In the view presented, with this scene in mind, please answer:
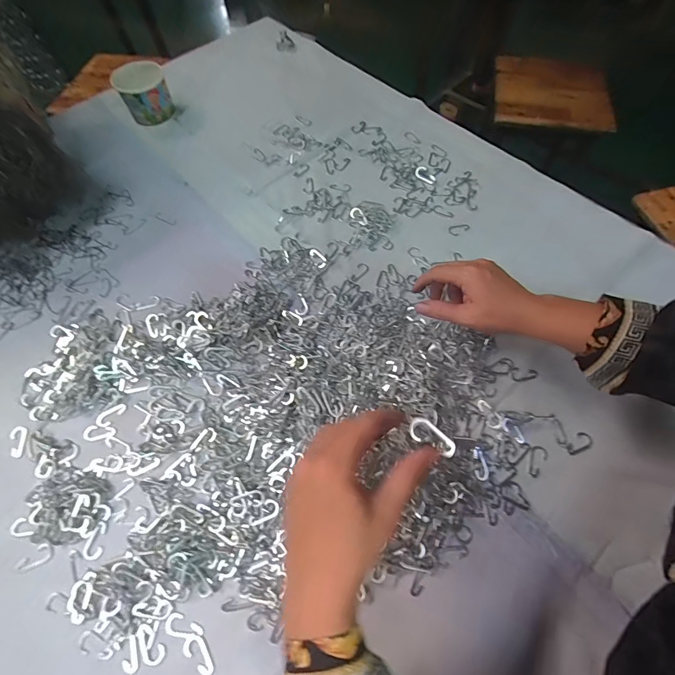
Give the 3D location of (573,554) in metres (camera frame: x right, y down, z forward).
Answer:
(0.244, 0.225, 0.390)

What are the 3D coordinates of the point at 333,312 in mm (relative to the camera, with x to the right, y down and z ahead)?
(-5, -35, 528)

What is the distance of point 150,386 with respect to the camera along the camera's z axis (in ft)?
1.607

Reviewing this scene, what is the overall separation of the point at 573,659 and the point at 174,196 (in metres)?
0.790

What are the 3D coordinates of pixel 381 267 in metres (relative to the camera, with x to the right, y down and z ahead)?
(0.066, -0.105, 0.563)

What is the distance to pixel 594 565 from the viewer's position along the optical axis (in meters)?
0.384

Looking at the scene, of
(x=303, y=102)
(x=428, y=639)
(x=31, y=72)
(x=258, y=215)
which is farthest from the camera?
(x=31, y=72)

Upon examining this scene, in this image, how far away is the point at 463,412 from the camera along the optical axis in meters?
0.459

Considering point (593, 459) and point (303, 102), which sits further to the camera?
point (303, 102)

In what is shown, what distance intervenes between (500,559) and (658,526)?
6.77 inches

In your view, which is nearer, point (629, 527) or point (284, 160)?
point (629, 527)

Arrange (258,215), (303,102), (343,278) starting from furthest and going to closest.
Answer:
(303,102) > (258,215) > (343,278)

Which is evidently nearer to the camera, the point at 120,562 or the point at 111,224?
the point at 120,562

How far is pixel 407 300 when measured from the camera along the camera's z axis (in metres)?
0.534

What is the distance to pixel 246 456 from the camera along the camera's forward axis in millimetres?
441

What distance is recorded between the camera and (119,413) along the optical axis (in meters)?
0.476

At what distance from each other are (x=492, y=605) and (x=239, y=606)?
252 millimetres

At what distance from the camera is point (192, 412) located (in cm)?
47.1

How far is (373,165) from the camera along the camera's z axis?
66.6cm

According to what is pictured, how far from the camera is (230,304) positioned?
0.529m

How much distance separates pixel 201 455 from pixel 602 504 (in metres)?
0.453

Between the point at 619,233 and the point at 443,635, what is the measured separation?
0.595 metres

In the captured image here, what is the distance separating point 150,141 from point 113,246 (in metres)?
0.259
